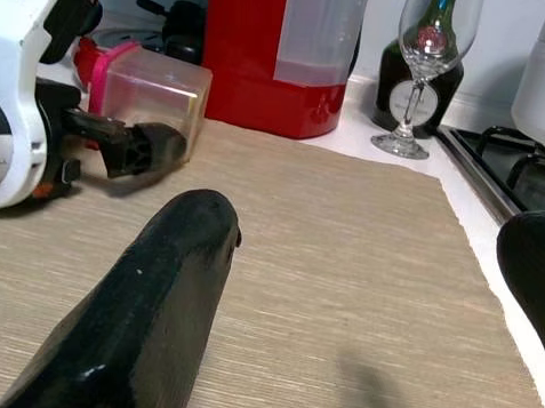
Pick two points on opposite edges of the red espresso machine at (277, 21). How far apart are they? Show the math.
True span ≈ 14.7 cm
Edges: (206, 15), (359, 28)
Span in the image = √((359 − 206)² + (28 − 15)²) = 154 px
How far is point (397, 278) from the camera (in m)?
0.257
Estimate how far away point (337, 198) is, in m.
0.340
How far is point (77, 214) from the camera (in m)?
0.237
